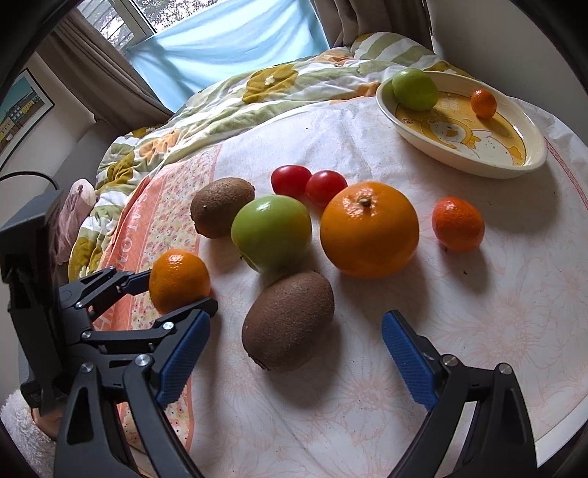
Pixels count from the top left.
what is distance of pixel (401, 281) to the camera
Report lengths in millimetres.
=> approx. 135 mm
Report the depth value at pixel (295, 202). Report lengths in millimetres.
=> approx. 145 mm
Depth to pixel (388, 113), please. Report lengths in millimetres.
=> approx. 162 mm
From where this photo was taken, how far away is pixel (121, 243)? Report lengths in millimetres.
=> approx. 261 mm
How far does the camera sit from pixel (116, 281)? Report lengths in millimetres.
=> approx. 148 mm
